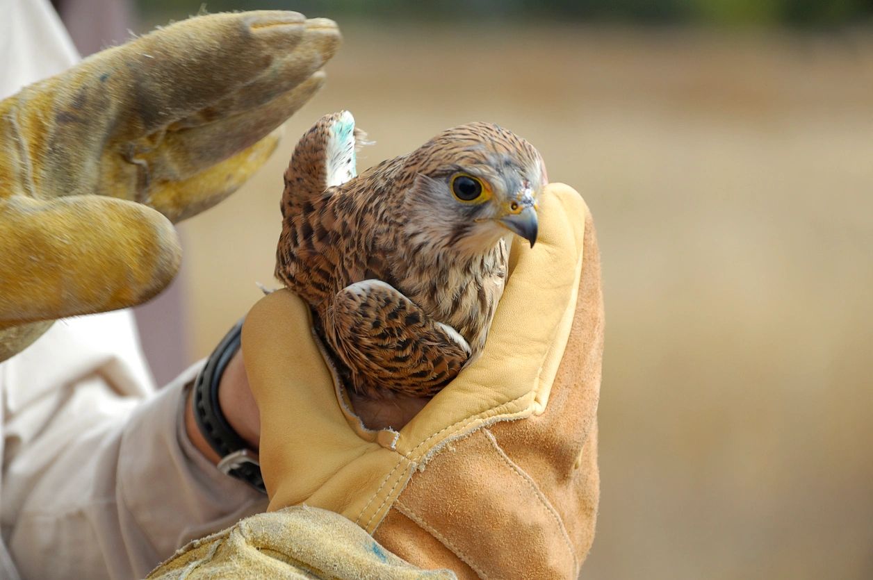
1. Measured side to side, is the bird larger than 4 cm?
Yes.
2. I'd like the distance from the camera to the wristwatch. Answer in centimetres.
48.5 cm.
